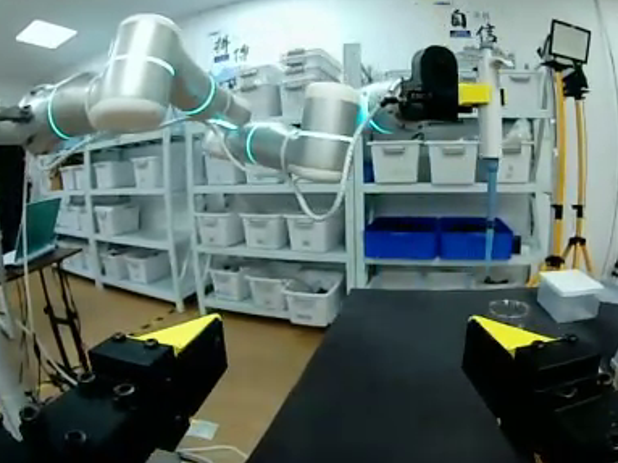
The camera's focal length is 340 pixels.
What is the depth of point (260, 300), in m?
2.20
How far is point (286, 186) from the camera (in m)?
2.08
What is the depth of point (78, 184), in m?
2.67
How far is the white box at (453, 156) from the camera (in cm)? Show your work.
Physical size ≈ 22.7 cm
Opposite edges: (453, 141), (453, 183)
Apparent size = 183 - 141 = 42 px
Depth = focal length * physical size / apparent size = 340 * 22.7 / 42 = 183.8 cm
